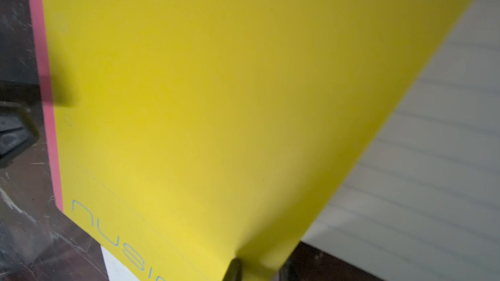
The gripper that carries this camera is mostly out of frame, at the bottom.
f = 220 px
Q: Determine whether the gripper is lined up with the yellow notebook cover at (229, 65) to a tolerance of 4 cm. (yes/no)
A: No.
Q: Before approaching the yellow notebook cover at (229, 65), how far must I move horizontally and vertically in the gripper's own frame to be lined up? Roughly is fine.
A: 1 cm to the left / 8 cm up.
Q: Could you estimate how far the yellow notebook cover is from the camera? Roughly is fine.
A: About 7 cm.
